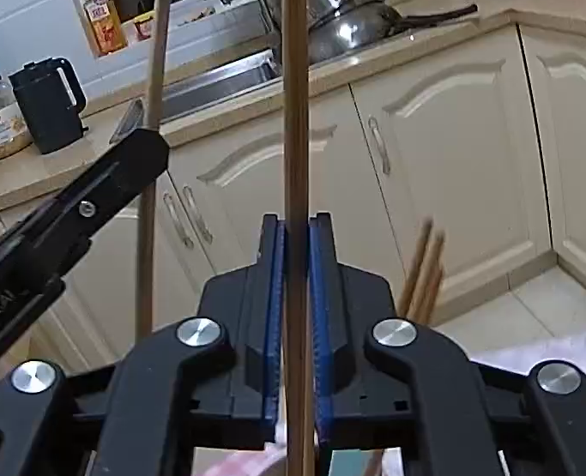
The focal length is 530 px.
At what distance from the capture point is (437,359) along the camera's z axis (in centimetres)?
7.8

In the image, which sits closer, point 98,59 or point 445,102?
point 445,102

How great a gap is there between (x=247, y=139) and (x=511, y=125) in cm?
63.4

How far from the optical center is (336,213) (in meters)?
1.21

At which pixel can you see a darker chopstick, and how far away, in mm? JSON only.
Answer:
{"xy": [293, 50], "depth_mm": 134}

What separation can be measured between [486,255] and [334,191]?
0.48 meters

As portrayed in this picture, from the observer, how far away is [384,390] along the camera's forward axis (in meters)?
0.08

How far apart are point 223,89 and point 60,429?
131.7 cm

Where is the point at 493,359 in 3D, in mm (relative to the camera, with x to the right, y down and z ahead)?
(164, 110, 418)

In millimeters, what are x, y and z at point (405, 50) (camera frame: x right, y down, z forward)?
(242, -394, 1061)

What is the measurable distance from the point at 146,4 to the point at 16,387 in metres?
1.70

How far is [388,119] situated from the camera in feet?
3.70

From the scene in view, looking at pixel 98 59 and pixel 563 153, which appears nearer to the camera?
pixel 563 153

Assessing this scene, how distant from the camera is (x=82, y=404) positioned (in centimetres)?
7.7

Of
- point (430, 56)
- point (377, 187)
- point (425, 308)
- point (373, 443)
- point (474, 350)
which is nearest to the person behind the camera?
point (373, 443)

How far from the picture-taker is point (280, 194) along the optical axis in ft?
3.82

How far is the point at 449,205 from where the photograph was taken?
1.26m

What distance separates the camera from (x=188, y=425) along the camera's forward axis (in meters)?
0.07
